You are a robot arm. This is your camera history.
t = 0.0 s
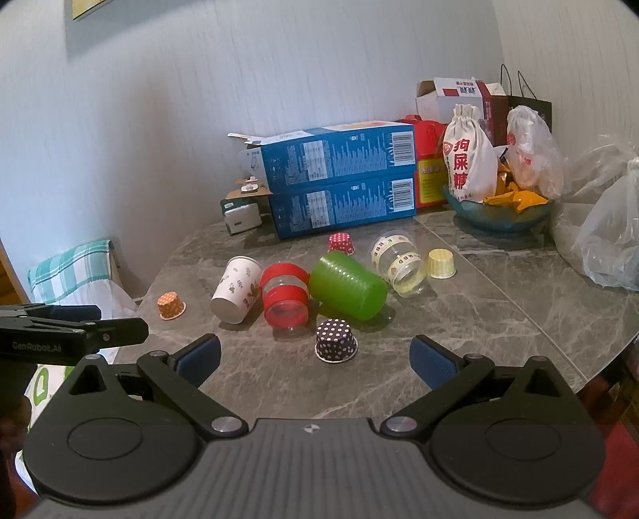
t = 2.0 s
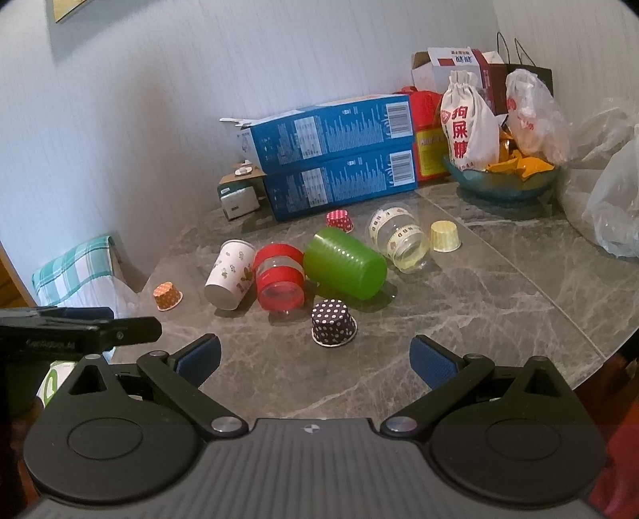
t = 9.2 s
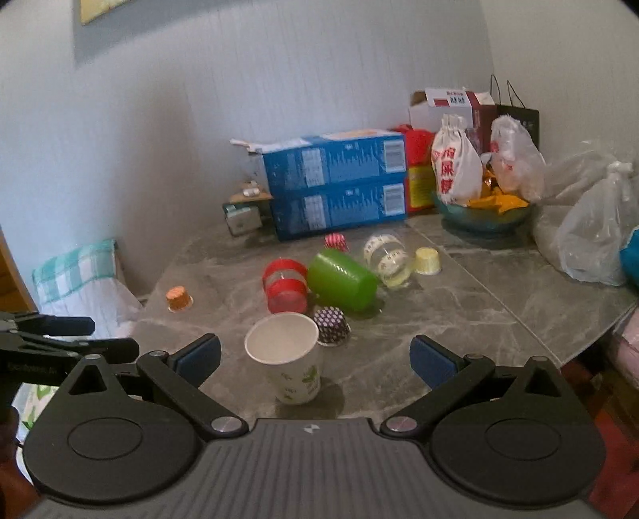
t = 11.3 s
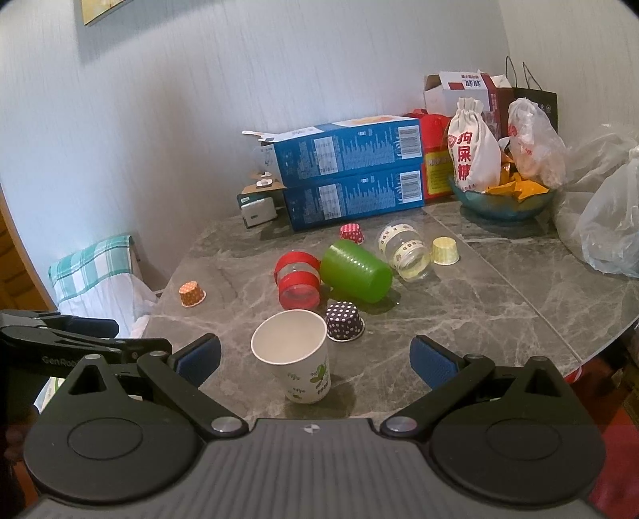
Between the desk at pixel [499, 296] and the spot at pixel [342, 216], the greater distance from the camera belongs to the spot at pixel [342, 216].
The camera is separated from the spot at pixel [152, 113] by 70 cm.
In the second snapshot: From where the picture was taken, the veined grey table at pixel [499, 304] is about 28 cm away.
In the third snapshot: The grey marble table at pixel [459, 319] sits 35 cm from the camera.
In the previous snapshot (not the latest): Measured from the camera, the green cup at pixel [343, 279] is 39 cm away.
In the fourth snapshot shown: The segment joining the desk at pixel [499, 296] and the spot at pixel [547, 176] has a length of 27 cm.
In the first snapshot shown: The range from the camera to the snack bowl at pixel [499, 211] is 43 cm.
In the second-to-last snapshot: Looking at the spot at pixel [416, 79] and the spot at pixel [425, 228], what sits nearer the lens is the spot at pixel [425, 228].
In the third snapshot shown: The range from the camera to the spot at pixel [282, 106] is 76 cm.
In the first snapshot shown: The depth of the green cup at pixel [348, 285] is 35 cm.
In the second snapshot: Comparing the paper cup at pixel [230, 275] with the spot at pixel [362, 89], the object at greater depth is the spot at pixel [362, 89].
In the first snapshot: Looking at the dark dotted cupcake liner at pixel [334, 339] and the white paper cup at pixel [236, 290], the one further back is the white paper cup.
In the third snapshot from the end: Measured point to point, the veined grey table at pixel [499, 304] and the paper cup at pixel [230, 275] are 33 cm apart.
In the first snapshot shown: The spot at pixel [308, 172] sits 56 cm from the camera.
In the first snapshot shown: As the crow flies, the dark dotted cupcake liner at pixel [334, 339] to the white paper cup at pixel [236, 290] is 16 cm.
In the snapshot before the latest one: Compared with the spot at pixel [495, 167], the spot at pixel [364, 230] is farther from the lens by 15 cm.
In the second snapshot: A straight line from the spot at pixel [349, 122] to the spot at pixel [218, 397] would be 49 cm long.
